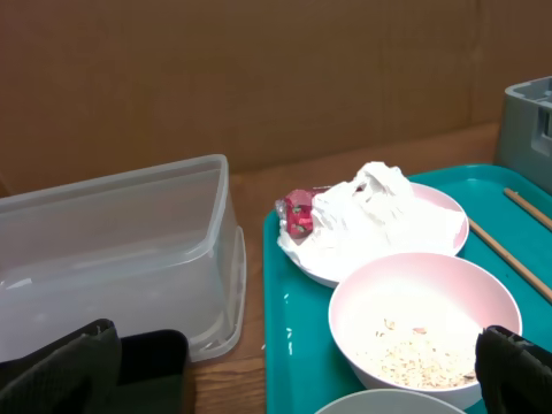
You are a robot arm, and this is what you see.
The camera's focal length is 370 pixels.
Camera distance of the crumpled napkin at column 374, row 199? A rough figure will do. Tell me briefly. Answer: 381 mm.
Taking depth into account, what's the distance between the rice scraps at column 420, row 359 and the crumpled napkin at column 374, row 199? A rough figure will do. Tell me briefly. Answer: Roughly 177 mm.
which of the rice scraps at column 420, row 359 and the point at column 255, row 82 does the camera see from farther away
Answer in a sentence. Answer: That would be the point at column 255, row 82.
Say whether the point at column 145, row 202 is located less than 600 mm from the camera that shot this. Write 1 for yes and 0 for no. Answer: 1
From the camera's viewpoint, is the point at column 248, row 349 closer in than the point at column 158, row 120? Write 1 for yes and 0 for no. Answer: 1
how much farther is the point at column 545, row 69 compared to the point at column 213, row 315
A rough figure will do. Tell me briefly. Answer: Just about 258 mm.
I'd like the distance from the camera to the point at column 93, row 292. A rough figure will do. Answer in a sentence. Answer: The depth is 262 mm.
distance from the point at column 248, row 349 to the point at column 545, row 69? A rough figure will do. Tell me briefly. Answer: Looks like 610 mm.
